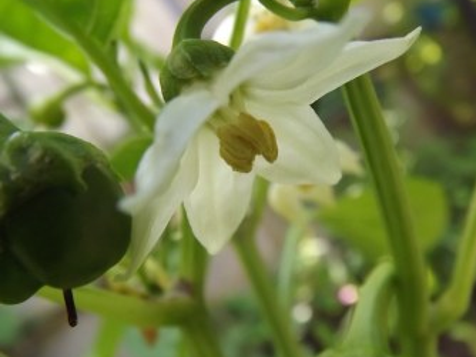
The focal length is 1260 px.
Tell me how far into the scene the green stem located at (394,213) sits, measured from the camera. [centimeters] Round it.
It's roughly 13cm from the lens.
